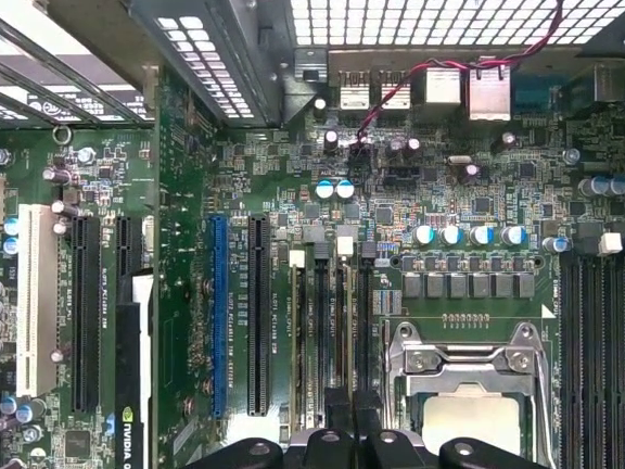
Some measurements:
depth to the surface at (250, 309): 19.8 centimetres.
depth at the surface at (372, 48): 16.8 centimetres.
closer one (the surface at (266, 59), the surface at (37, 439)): The surface at (266, 59).
